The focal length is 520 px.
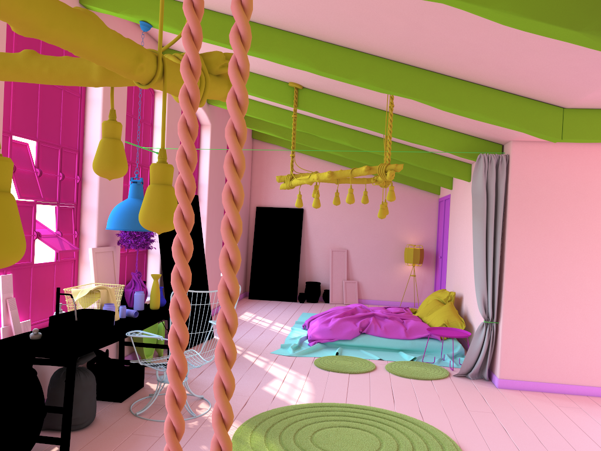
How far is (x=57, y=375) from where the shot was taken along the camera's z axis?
14.4 ft

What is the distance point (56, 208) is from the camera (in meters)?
5.21

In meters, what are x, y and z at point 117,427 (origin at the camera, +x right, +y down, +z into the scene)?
(-1.59, 1.69, 4.50)

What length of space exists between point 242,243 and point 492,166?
6.98 m

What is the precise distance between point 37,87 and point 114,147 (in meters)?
3.89

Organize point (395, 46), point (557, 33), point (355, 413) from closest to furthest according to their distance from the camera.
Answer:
1. point (557, 33)
2. point (395, 46)
3. point (355, 413)

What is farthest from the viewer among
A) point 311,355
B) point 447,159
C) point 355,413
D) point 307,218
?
point 307,218

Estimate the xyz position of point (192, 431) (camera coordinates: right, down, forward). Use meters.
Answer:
(-0.93, 1.73, 4.48)

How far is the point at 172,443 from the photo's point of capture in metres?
0.34

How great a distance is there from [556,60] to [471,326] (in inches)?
200

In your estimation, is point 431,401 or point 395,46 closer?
point 395,46

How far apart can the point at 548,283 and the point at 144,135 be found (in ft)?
18.0

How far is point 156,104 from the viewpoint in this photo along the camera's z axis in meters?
7.32

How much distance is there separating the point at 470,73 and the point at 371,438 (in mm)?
3174

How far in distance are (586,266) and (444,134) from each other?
7.47 ft

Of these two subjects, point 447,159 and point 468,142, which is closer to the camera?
point 468,142

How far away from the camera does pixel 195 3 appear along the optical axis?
0.34 meters

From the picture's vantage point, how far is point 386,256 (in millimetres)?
12280

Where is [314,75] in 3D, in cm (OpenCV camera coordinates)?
(17, -180, 600)

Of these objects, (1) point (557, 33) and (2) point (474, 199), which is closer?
(1) point (557, 33)

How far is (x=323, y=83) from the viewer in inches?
245

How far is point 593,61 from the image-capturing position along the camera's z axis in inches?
135

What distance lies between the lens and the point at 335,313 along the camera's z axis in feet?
28.6
